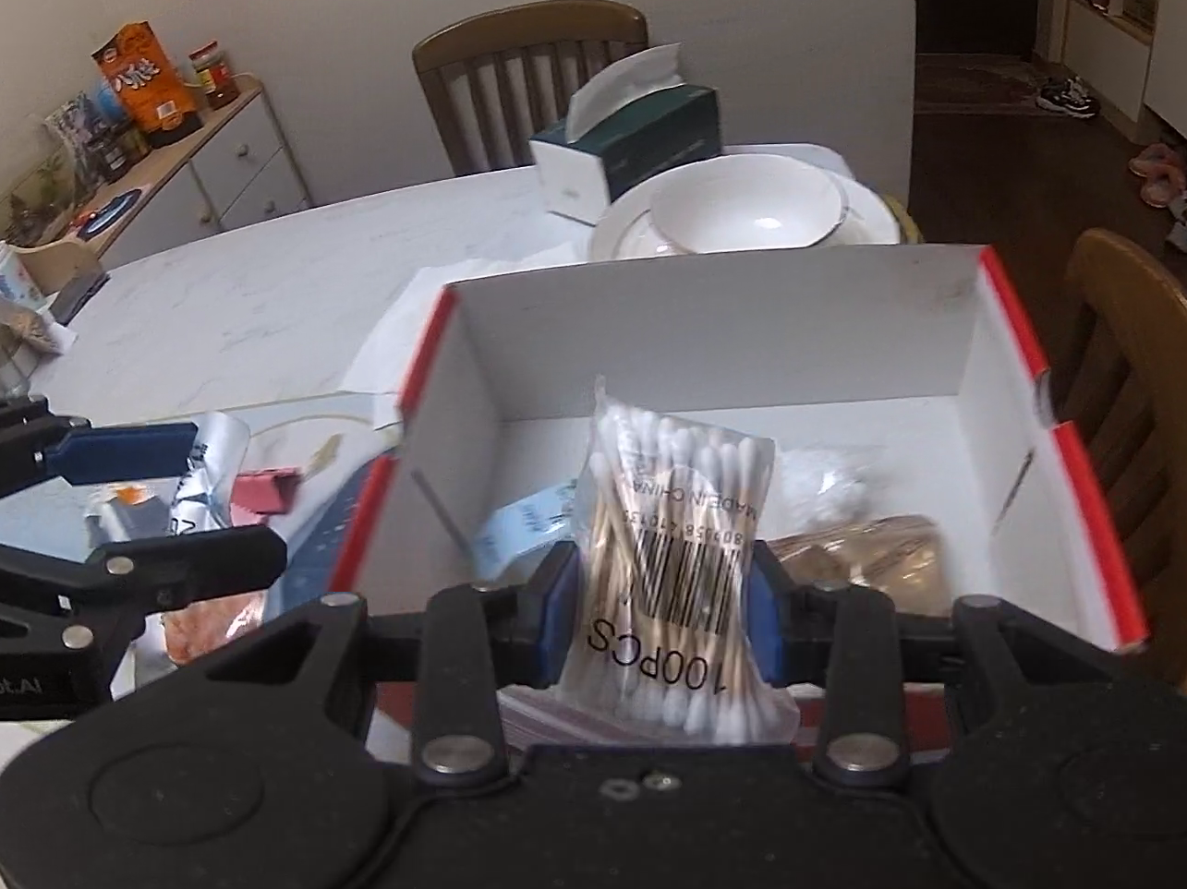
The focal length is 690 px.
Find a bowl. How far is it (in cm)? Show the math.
Pixel: (747, 199)
Opposite edges: (652, 207), (842, 196)
Size in pixels = sqrt((842 - 652)^2 + (207 - 196)^2) = 190 px
Actual size: about 11.5 cm
Distance = focal length * actual size / size in pixels = 690 * 11.5 / 190 = 41.8 cm
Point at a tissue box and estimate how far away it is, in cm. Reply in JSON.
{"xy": [670, 128], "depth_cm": 53.5}
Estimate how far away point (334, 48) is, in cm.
110.3
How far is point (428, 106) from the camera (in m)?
1.21
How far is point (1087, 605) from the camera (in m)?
0.20
